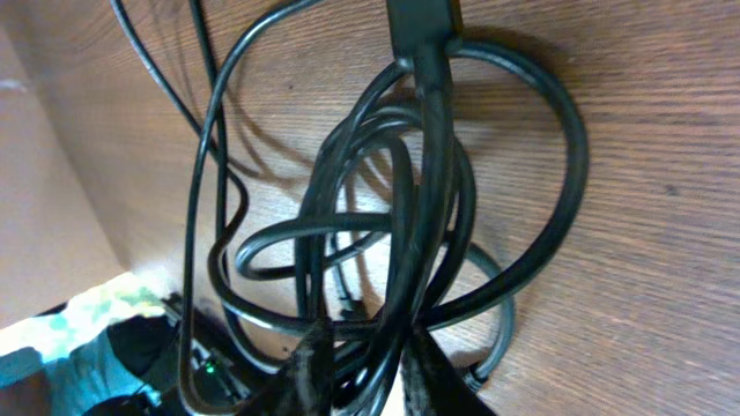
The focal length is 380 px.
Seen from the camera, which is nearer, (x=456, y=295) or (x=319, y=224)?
(x=319, y=224)

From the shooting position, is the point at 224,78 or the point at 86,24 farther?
the point at 86,24

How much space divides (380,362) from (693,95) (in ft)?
0.314

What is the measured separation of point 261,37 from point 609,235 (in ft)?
0.554

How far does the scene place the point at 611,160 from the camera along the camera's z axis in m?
0.102

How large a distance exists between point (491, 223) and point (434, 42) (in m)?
0.070

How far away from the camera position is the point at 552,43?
10.1cm

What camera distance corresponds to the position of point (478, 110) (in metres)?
0.122

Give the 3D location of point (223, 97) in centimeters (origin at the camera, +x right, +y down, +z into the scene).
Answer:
(-8.8, -6.7, 23.0)

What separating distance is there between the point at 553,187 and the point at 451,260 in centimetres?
4.0

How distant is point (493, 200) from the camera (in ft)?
0.432

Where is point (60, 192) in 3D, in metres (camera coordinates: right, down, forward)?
(-0.595, -0.027, 0.722)

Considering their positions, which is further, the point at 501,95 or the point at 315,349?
the point at 501,95

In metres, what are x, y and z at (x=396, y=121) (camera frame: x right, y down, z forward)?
(0.010, -0.030, 0.136)

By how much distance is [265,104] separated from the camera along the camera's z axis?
7.95 inches

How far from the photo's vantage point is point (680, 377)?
0.368 feet

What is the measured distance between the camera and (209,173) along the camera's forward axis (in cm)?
28.7

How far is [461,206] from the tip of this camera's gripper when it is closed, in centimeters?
5.1

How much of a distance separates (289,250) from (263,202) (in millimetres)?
37

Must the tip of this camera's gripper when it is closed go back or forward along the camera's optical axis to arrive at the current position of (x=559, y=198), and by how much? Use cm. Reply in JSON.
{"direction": "forward", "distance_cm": 1.8}

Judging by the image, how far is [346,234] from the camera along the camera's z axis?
19.2cm

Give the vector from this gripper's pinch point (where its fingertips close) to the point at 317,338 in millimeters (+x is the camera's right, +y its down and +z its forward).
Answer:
(-10, -7, -15)

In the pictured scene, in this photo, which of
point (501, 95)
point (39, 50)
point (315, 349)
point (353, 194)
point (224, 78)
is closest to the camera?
point (315, 349)

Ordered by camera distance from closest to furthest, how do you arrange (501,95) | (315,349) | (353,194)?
1. (315,349)
2. (501,95)
3. (353,194)

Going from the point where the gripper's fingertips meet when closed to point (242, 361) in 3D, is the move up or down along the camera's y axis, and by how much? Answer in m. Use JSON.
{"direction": "down", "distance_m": 0.129}

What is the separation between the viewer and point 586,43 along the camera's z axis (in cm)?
9.6
